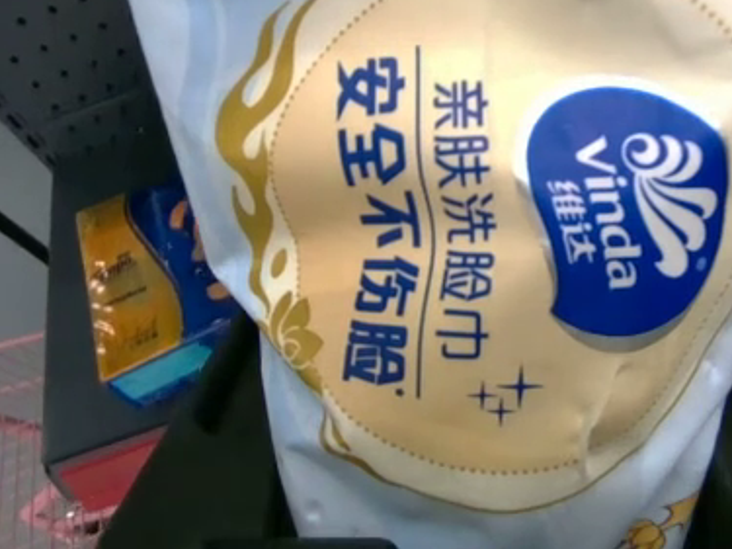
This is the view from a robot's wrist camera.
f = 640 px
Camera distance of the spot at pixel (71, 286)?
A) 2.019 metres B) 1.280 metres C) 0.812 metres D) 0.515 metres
D) 0.515 metres
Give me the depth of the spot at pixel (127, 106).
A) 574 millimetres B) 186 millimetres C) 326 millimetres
A) 574 millimetres
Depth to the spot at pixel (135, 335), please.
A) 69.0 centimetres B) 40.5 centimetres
B) 40.5 centimetres
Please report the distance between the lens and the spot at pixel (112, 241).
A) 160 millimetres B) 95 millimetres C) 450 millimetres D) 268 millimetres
C) 450 millimetres
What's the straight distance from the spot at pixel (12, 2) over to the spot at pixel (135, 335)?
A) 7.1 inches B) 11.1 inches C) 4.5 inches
B) 11.1 inches
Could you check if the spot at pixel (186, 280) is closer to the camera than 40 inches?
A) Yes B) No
A) Yes
